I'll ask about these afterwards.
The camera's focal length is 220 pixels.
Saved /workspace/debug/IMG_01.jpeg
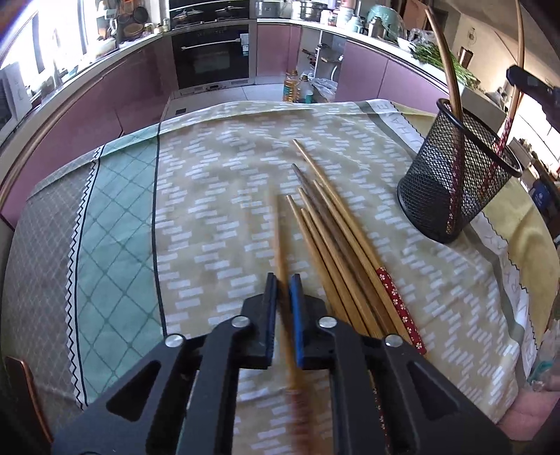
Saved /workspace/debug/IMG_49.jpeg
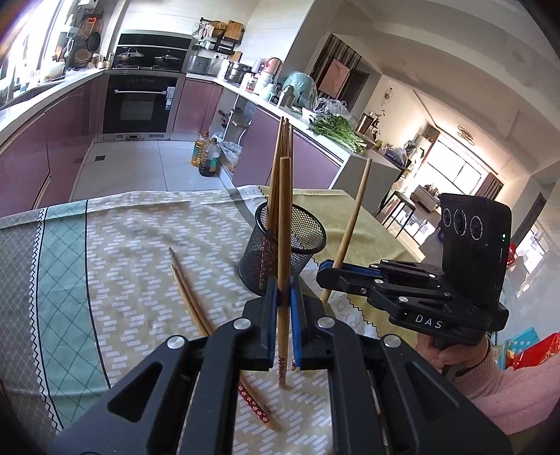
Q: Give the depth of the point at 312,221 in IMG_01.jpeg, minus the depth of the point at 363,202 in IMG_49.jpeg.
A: -99.4 centimeters
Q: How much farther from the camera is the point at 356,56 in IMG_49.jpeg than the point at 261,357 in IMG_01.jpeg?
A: 289.8 centimeters
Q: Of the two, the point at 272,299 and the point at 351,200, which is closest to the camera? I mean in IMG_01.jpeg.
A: The point at 272,299
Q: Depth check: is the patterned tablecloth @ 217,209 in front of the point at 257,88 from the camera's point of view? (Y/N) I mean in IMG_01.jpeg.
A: Y
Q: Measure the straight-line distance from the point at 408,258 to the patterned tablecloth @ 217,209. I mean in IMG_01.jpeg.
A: 15.0 centimeters
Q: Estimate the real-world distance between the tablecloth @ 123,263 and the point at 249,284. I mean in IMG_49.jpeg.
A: 17.0 centimeters
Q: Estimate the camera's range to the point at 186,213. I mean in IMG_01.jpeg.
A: 15.2 centimeters
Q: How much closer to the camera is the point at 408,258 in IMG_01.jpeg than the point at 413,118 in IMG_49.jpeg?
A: 477.8 centimeters
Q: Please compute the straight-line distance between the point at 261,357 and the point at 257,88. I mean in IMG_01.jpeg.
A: 239.8 centimeters
